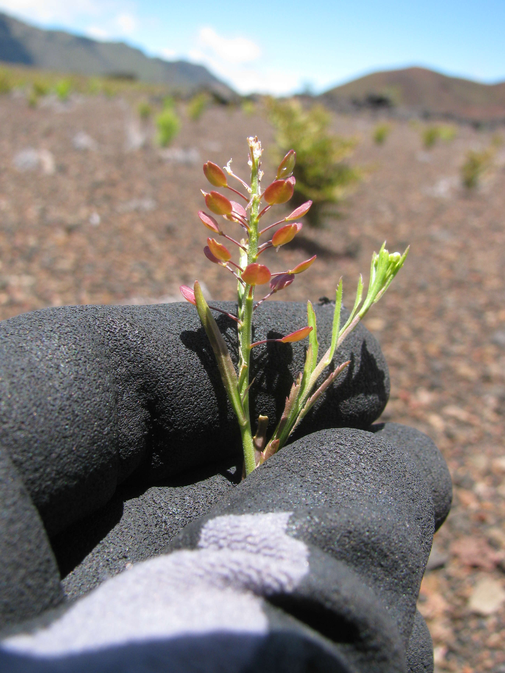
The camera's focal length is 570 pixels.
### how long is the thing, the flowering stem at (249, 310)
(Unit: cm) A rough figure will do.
6 cm

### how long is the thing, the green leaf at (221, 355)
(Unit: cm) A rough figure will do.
3 cm

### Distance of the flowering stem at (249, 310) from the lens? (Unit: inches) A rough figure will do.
4 in

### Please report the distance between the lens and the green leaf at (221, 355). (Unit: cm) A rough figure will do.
10 cm

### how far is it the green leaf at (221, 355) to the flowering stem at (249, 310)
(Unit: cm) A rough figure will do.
1 cm

